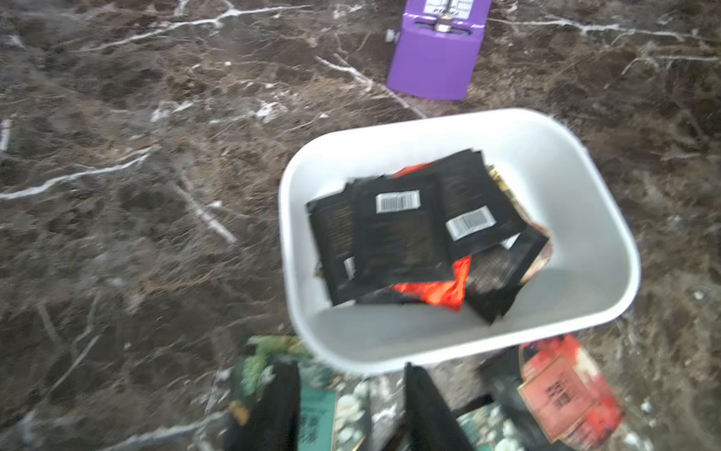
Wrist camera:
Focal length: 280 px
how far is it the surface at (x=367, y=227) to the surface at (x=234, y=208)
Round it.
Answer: 13 centimetres.
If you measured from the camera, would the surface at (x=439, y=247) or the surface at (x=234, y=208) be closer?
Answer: The surface at (x=439, y=247).
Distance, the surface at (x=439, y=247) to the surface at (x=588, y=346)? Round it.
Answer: 15 centimetres.
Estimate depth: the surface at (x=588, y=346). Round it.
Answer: 24 centimetres.
